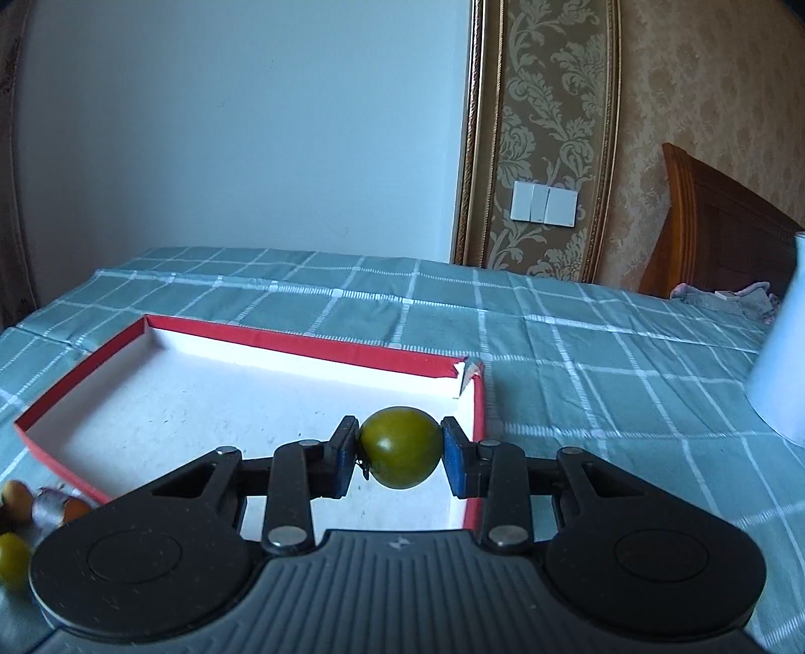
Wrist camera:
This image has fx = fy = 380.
For the green tomato at (401, 439), is its width over 5cm?
1: Yes 2: No
Answer:
2: No
Between the green tomato at (401, 439) and the wooden headboard at (705, 212), what's the distance?
1: 182.7cm 2: 117.7cm
Answer:
2: 117.7cm
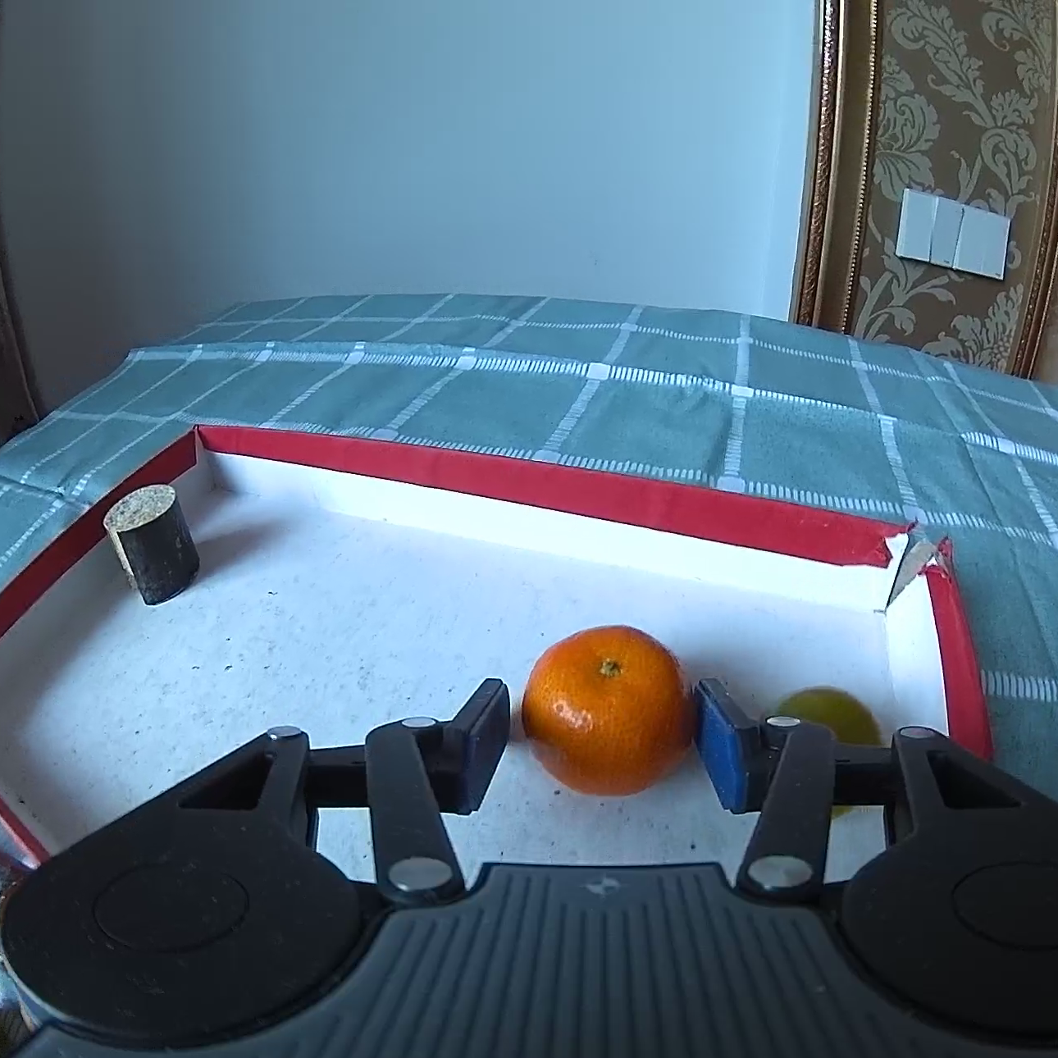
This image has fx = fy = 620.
For the tangerine at (605, 704), is its width over 7.5cm?
1: Yes 2: No
Answer:
2: No
Between the dark cut cylinder at (145, 527) and the tangerine at (605, 704), what's the distance?
1: 17.7cm 2: 8.8cm
Answer:
1: 17.7cm
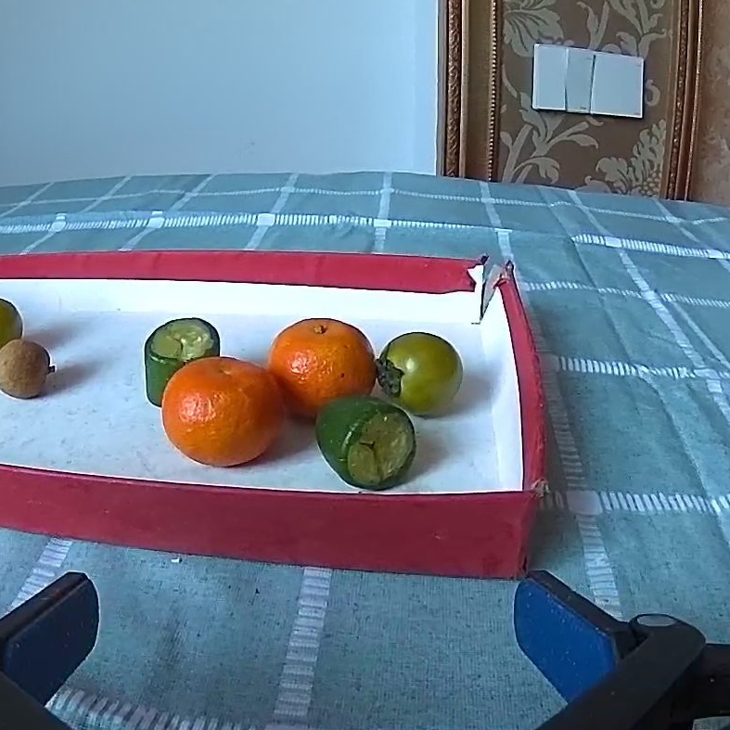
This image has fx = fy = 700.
For the orange fruit at (219, 405), is its width over 7cm?
1: No 2: Yes
Answer:
1: No
Between the orange fruit at (219, 405) and the small brown fruit at (23, 368), what's the distance?
1: 6.1cm 2: 10.4cm 3: 30.9cm 4: 17.9cm
Answer:
2: 10.4cm
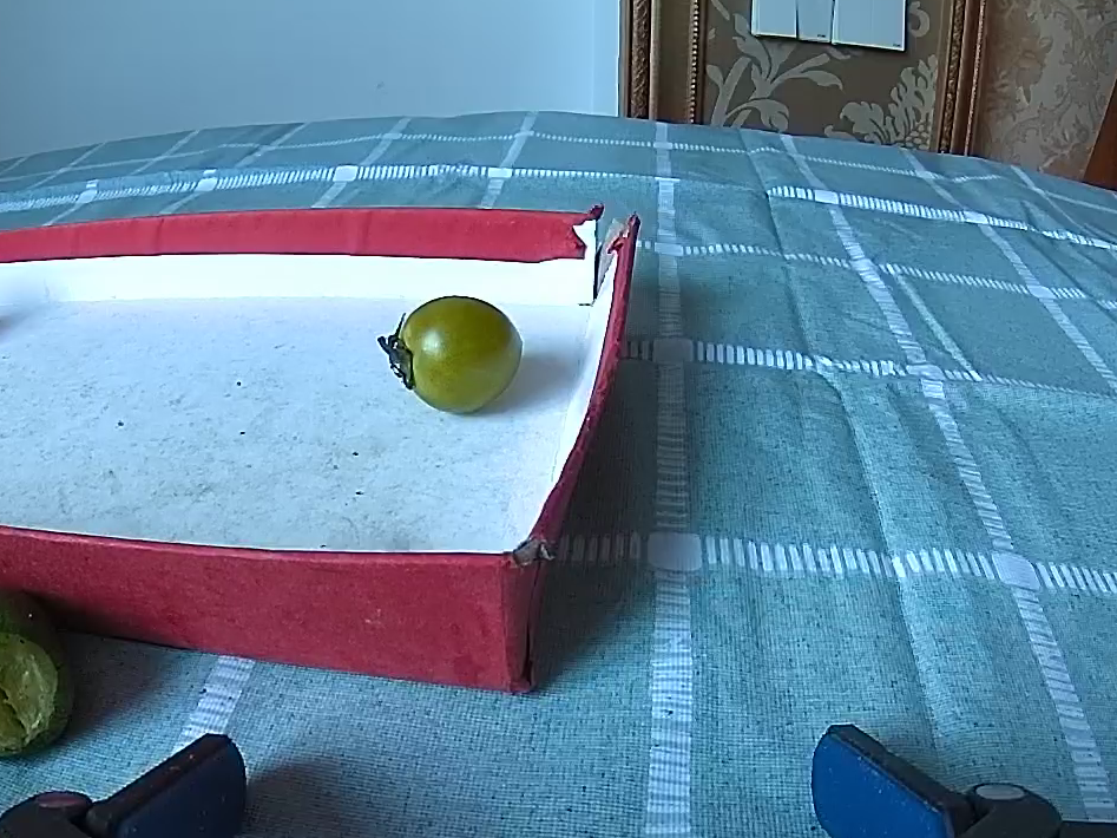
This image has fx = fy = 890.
For the small green tomato, is its width over 2cm?
1: Yes 2: No
Answer:
1: Yes
